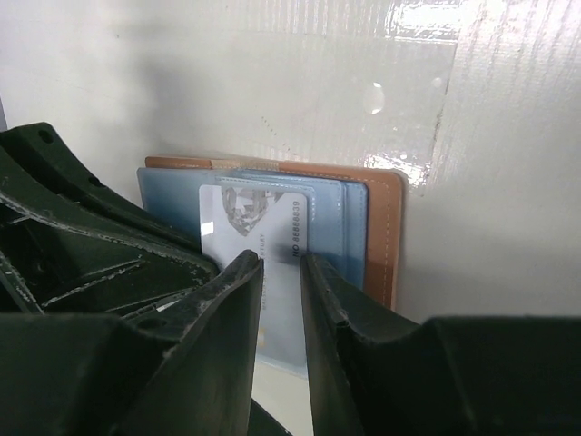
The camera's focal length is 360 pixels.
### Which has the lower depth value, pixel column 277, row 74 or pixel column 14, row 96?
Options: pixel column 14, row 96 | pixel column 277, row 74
pixel column 277, row 74

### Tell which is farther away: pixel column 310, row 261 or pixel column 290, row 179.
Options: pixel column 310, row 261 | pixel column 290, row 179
pixel column 290, row 179

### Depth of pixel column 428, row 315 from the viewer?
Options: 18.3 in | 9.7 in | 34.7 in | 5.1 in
5.1 in

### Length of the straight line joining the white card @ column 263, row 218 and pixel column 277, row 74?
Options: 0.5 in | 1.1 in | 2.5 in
2.5 in

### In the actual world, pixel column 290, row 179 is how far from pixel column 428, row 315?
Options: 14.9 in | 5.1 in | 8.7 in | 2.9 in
2.9 in

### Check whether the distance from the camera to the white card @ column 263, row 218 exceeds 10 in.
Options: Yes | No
No

